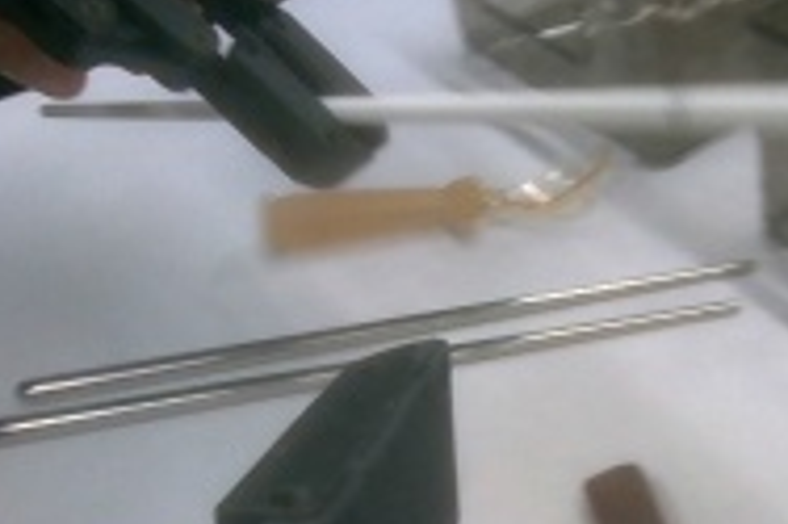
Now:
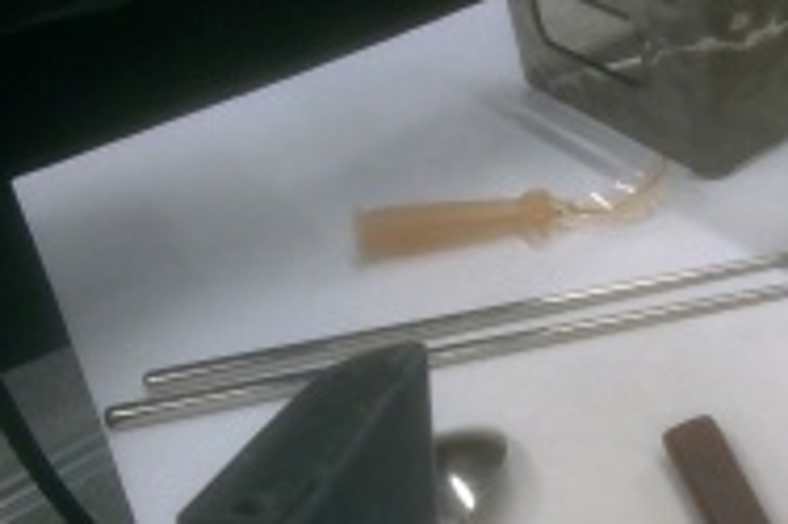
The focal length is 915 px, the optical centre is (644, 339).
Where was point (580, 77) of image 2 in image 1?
[519, 44]
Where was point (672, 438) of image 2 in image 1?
[594, 488]
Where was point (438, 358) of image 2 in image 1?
hidden
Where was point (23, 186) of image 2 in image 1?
out of view
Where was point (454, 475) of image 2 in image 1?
out of view
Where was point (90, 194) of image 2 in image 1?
out of view
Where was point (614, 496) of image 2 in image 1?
out of view
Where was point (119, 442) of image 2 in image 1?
out of view
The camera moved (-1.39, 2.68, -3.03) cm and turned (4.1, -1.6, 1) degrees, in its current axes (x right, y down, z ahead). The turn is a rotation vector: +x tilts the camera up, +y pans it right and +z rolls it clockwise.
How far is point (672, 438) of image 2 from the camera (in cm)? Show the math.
Same point in image 1: (594, 488)
Lens distortion: small
With the camera's turn undone = (594, 488) rotated by (-4.1, 1.6, -1) degrees = (622, 557)
Disparity in y = 557 - 438 = 119 px
Pixels from centre = 557 - 339 = 218 px
Depth = (focal length · move down - pixels from centre · move ahead) / disparity = (915 · 2.68 - 218 · (-3.03)) / 119 = (2452.2 - (-660.54)) / 119 = 3112.74 / 119 = 26.2 cm
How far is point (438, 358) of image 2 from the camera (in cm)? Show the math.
Same point in image 1: hidden, so can't triangulate
Depth ≈ 31.5 cm
